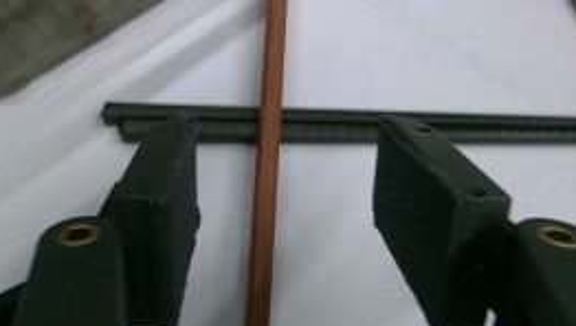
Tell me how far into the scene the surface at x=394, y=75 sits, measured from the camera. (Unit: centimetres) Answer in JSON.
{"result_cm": 18.2}
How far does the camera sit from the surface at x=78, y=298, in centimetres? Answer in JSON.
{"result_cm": 5.6}
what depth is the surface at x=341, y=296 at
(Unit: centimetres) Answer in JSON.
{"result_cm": 14.0}
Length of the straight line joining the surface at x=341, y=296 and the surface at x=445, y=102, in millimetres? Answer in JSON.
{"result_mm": 84}
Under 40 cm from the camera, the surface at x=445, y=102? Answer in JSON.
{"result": true}
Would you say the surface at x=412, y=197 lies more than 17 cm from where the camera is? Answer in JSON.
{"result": false}
